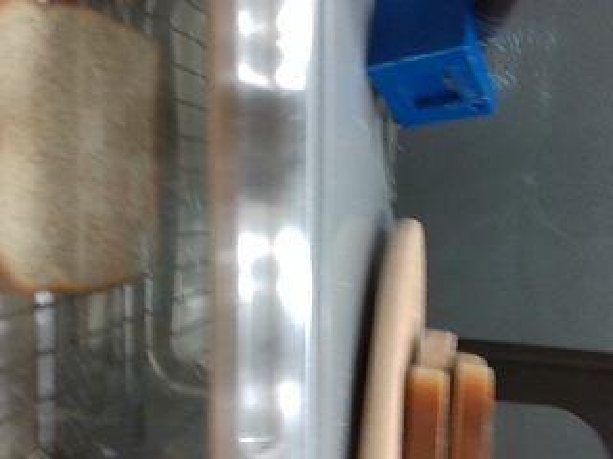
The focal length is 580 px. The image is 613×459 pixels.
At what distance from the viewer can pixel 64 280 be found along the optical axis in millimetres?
210

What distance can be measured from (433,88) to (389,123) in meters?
0.059

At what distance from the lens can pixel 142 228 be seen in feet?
0.845

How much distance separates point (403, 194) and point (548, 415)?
0.706 feet

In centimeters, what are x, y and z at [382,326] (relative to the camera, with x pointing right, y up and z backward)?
(2.6, -3.8, -22.6)

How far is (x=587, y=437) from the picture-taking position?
0.472m

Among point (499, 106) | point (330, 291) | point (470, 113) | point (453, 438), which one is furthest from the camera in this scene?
point (499, 106)

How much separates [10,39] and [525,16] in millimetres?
396

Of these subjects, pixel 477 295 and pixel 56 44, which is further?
pixel 477 295

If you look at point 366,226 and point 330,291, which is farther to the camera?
point 366,226

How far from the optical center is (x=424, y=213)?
0.491 meters

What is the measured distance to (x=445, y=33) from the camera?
0.215m

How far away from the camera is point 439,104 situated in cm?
24.1

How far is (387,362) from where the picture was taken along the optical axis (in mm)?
217

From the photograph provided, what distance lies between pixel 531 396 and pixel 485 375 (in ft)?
0.361

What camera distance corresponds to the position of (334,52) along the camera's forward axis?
7.19 inches

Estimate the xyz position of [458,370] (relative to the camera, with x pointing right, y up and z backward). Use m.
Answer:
(0.056, -0.056, -0.229)

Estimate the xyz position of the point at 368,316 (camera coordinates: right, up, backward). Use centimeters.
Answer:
(2.3, -3.9, -25.5)

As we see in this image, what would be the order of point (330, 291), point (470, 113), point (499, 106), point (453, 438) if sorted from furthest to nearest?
1. point (499, 106)
2. point (470, 113)
3. point (453, 438)
4. point (330, 291)

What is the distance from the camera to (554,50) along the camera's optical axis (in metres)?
0.458

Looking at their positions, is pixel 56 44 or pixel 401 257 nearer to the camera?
pixel 56 44

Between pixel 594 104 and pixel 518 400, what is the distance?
0.832 feet

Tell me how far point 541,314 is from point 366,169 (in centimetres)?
29.3
